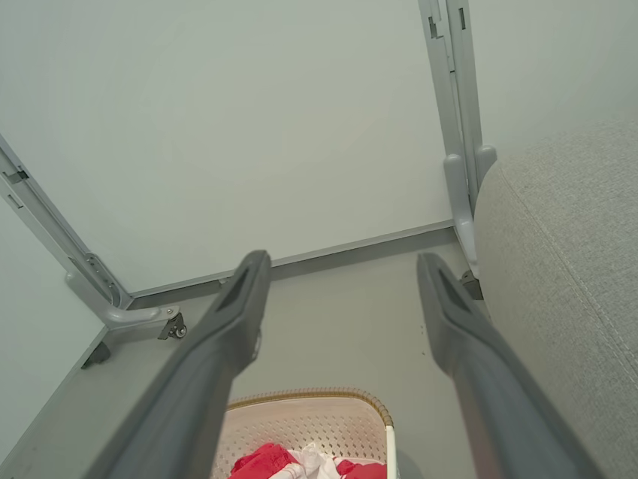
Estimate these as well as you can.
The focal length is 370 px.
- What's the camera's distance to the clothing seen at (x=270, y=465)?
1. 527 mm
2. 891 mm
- 1
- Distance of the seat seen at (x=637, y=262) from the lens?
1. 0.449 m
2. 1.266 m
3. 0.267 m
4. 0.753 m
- 3
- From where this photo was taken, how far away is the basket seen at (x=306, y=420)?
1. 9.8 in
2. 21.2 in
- 2
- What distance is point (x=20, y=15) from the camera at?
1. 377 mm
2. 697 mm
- 2
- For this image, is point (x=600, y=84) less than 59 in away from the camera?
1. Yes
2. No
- 1
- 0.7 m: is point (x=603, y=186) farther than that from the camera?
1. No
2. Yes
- 1
